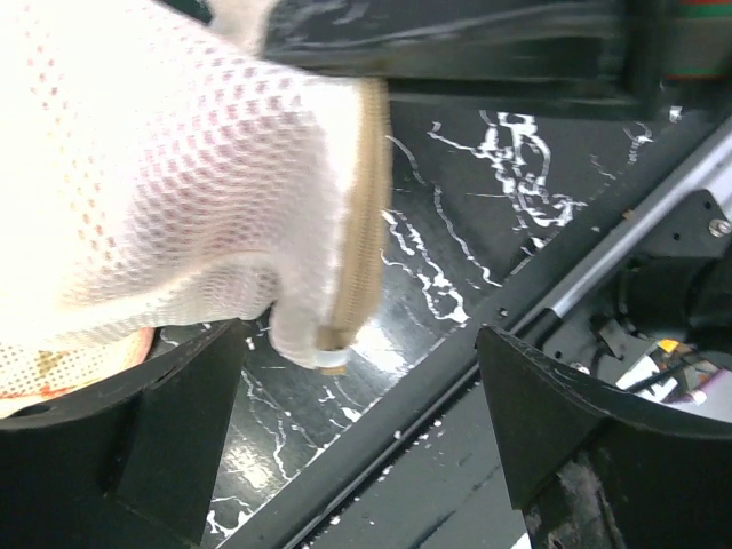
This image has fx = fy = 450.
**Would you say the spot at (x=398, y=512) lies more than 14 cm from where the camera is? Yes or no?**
yes

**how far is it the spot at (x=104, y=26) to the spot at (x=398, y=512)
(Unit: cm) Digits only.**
32.7

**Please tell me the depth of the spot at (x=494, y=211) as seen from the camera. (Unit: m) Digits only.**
0.332

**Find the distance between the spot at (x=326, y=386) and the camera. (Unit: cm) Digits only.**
31.0

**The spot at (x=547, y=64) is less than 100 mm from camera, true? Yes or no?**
yes

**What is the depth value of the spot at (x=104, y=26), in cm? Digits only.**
11.1

